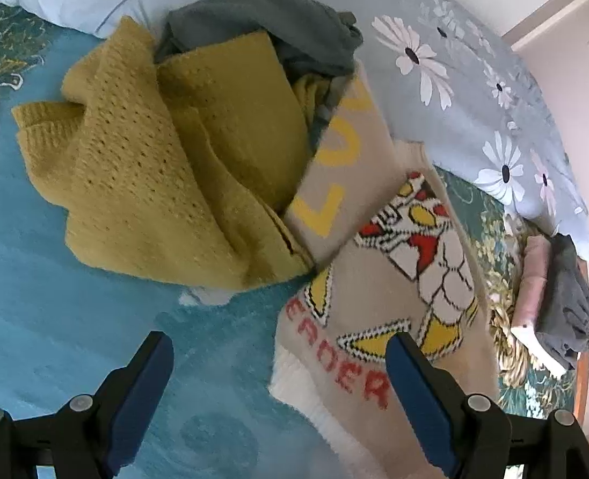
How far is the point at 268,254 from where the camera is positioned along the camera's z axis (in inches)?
12.46

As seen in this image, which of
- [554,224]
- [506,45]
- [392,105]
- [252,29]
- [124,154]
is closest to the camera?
[124,154]

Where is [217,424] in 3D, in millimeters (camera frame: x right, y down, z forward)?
(-77, 189, 291)

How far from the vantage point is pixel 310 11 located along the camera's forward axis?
0.937ft

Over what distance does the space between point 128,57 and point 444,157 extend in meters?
0.505

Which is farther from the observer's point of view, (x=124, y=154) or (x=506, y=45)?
(x=506, y=45)

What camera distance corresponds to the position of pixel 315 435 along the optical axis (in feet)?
1.075

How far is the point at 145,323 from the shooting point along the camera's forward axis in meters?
0.295

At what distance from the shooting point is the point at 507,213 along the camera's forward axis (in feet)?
2.011

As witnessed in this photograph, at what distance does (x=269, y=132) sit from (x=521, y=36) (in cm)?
181.4

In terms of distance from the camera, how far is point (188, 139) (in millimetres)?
294

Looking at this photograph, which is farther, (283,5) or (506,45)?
(506,45)

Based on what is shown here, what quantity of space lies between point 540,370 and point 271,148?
2.370ft

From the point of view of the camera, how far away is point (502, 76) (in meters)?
0.789

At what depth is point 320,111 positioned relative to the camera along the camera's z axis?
0.362 meters

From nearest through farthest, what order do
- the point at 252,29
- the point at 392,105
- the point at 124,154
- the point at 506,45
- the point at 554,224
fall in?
the point at 124,154 < the point at 252,29 < the point at 392,105 < the point at 554,224 < the point at 506,45

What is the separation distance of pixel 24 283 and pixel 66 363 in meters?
0.093

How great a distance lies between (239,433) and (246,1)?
45.9 centimetres

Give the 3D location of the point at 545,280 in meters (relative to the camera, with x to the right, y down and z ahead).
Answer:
(0.488, 0.075, 0.498)

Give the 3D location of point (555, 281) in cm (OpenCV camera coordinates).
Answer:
(50.0, 7.4, 47.9)

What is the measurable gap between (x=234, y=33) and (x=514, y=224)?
66.3 centimetres

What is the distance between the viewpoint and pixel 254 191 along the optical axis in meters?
0.323

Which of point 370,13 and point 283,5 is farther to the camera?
point 370,13
